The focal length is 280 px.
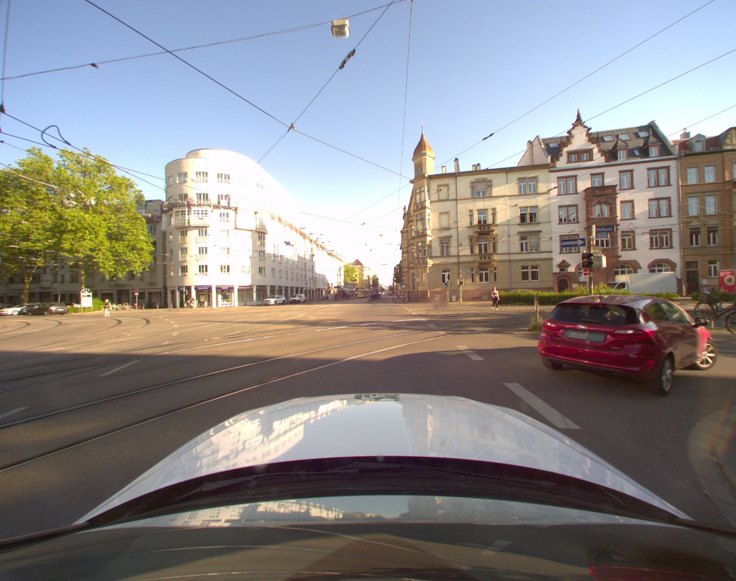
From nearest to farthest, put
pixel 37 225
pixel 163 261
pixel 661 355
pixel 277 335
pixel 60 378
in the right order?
pixel 661 355
pixel 60 378
pixel 277 335
pixel 37 225
pixel 163 261

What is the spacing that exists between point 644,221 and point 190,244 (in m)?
62.1

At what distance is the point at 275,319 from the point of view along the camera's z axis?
1699cm

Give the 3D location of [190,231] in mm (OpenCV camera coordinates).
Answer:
(-27965, -8636, 42053)

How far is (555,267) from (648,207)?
12.6 metres

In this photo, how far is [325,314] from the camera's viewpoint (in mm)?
19945

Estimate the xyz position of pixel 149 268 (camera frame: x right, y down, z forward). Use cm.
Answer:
(-4001, -360, 4935)

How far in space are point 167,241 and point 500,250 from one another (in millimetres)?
50442

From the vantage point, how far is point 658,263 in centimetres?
3633

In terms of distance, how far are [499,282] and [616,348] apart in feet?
117

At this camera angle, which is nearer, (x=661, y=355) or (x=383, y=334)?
(x=661, y=355)

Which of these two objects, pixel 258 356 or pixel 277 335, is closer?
pixel 258 356

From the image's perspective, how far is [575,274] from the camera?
35.4m

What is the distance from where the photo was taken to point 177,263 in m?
42.5

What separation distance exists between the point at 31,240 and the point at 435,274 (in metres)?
56.3

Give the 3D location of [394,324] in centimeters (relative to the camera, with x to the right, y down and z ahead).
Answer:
(99, 161, 1266)

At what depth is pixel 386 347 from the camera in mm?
7531

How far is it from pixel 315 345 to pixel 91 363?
524cm

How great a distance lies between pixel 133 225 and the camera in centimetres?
3963

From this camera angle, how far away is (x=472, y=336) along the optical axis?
8.88 m

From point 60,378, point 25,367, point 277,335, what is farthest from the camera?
point 277,335

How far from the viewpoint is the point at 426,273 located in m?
39.3
